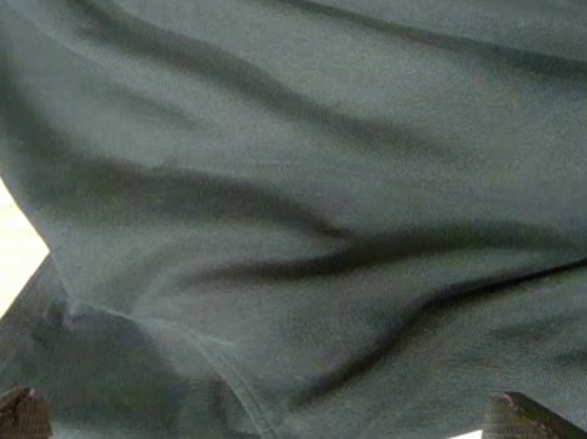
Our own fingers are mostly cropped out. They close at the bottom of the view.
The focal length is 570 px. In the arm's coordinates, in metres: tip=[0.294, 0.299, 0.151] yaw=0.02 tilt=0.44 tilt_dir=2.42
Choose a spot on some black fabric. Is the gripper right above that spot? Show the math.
Black fabric: pixel (405, 139)
Spot straight below the gripper: (385, 247)
Offset right in the picture ≈ 0.007 m
Offset up in the picture ≈ 0.047 m
Picture right, in the arm's axes = (cos(yaw), sin(yaw)) = (cos(0.02), sin(0.02)) = (1.000, 0.020)
Picture up, in the arm's axes = (-sin(yaw), cos(yaw)) = (-0.020, 1.000)
Move = offset right × picture right + offset up × picture up = 0.007 × (1.000, 0.020) + 0.047 × (-0.020, 1.000) = (0.006, 0.047) m
New position = tip + move = (0.294, 0.299) + (0.006, 0.047) = (0.300, 0.346) m
Distance to move = √(0.006² + 0.047²) = 0.047 m
Lined up (within 0.02 m)? 0.047 ≥ 0.02, so no
